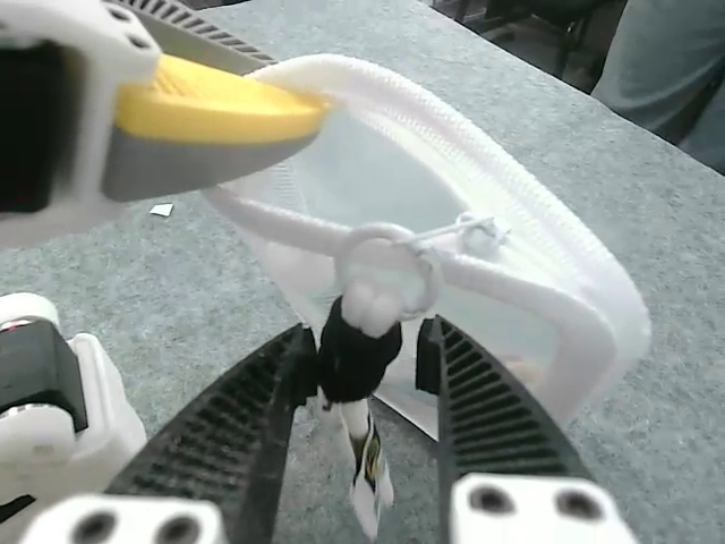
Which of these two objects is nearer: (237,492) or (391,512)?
(237,492)

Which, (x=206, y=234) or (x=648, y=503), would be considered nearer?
(x=648, y=503)

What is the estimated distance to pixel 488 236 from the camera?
144 millimetres

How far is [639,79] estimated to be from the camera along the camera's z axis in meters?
0.810

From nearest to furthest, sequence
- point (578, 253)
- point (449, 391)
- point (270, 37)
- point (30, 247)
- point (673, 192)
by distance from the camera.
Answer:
point (449, 391) < point (578, 253) < point (30, 247) < point (673, 192) < point (270, 37)

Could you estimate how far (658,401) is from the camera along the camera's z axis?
12.15 inches

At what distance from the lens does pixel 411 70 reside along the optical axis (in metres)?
0.563

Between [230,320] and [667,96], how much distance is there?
78.7 cm

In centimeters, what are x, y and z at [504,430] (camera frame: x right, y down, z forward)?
(2.8, 3.0, 9.5)

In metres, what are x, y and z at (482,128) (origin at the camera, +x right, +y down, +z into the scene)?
(0.122, -0.134, 0.496)

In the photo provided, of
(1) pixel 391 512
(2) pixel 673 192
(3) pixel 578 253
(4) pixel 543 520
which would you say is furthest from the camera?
(2) pixel 673 192

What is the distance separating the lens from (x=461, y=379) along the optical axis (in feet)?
0.368

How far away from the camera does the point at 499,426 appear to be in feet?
0.315

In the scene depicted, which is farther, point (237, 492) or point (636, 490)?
point (636, 490)

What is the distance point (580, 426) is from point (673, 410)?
0.061 m

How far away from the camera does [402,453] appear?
0.277 metres

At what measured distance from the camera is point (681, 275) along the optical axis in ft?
1.252

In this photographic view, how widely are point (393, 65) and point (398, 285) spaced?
0.493m

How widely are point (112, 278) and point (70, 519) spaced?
300mm

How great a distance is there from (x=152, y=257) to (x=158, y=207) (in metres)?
0.052

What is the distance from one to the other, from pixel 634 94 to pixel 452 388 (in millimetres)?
887

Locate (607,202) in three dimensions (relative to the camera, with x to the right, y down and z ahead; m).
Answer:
(0.211, -0.055, 0.433)

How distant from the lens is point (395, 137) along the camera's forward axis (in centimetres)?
15.4
